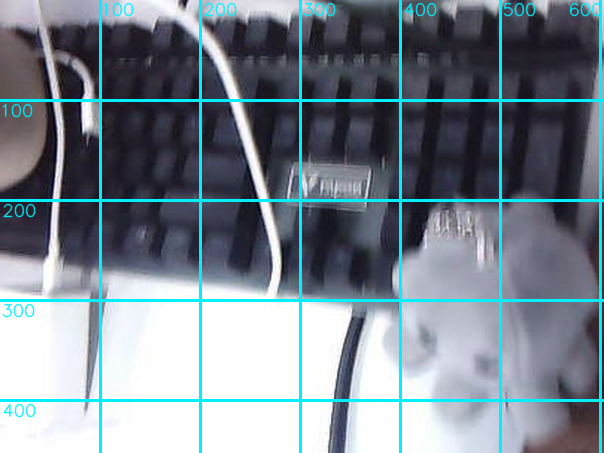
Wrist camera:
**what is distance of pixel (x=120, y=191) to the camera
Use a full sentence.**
Pixel (x=120, y=191) appears at a camera distance of 0.359 meters.

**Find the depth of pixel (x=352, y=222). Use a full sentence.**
Looking through the camera, pixel (x=352, y=222) is about 0.306 meters away.

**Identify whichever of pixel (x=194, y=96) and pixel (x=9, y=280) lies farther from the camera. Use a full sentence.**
Ranking pixel (x=194, y=96) and pixel (x=9, y=280) by depth, the farther comes out as pixel (x=9, y=280).

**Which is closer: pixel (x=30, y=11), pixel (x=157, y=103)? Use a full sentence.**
Checking pixel (x=30, y=11) against pixel (x=157, y=103), the one with less depth is pixel (x=157, y=103).

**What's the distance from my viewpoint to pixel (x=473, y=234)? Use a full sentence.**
Along the camera's viewing axis, pixel (x=473, y=234) is 0.207 meters out.

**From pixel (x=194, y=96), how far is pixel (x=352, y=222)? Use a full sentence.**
Pixel (x=194, y=96) and pixel (x=352, y=222) sit about 0.106 meters from each other.

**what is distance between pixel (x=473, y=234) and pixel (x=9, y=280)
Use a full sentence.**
The distance from pixel (x=473, y=234) to pixel (x=9, y=280) is 0.322 meters.

